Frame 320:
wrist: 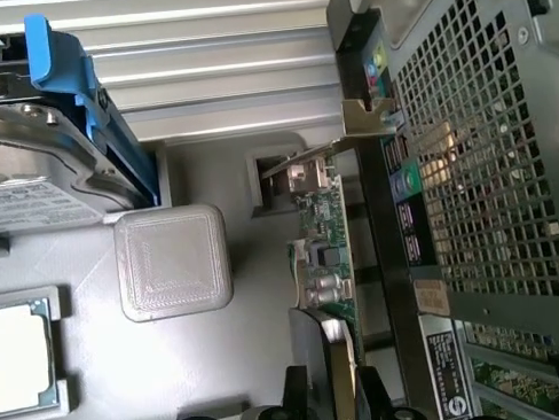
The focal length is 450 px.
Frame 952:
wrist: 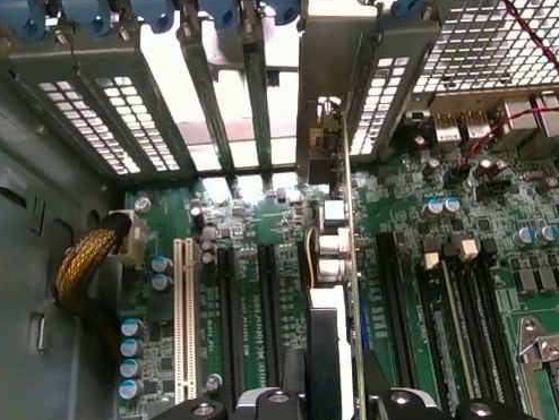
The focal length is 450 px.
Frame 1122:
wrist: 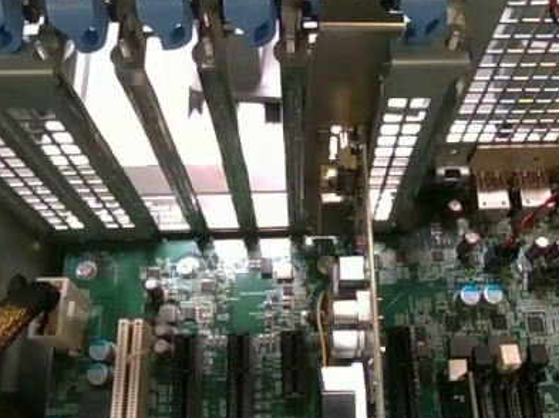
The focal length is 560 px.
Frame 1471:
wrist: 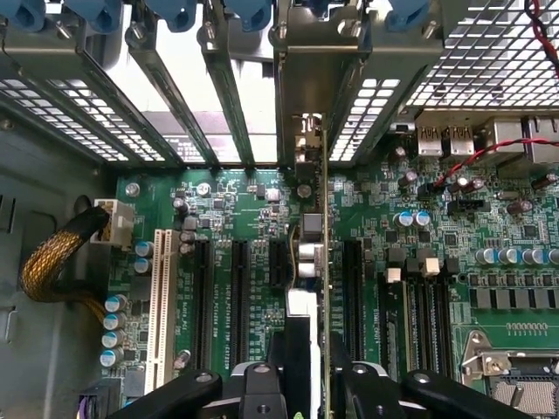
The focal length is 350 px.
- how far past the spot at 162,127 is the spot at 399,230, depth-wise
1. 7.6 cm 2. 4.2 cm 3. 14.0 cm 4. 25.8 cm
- 2.
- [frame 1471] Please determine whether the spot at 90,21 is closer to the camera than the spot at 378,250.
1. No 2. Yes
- 2.
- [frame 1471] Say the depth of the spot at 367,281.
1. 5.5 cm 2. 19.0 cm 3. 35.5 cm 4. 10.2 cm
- 2.
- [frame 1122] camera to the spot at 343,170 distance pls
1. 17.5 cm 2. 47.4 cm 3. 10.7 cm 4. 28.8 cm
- 1.
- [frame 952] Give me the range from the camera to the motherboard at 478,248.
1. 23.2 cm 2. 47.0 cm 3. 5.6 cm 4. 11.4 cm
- 1.
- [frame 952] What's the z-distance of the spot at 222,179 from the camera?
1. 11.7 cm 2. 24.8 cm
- 2.
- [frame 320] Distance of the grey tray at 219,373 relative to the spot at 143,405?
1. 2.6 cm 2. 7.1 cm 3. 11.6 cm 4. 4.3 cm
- 4.
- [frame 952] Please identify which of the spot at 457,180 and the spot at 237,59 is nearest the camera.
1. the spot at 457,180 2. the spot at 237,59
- 2.
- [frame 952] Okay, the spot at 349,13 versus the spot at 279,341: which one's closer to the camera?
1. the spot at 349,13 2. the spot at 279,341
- 1.
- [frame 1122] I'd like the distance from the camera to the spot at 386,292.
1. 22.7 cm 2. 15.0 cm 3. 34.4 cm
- 1.
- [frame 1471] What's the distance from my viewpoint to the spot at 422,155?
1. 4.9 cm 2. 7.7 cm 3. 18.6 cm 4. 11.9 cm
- 3.
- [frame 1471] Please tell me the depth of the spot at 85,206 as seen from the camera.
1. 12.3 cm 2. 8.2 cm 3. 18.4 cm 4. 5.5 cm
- 3.
